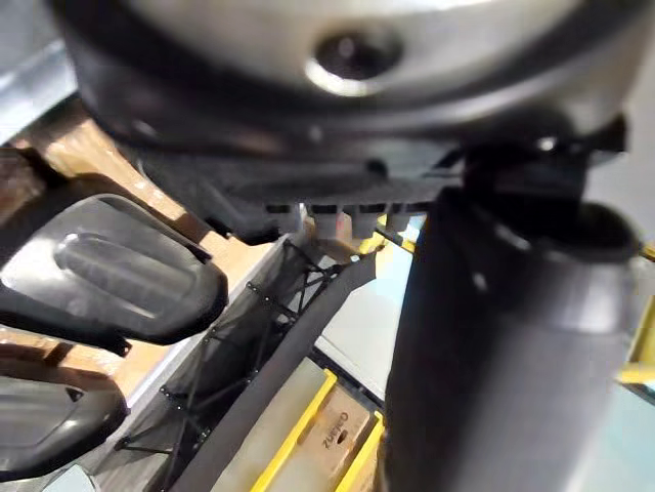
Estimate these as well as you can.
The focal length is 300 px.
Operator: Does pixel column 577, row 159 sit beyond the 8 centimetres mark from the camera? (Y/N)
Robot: N
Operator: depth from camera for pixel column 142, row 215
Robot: approx. 32.2 centimetres
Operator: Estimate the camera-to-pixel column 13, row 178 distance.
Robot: approx. 24.9 centimetres
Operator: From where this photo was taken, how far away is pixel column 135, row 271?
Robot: approx. 35.2 centimetres
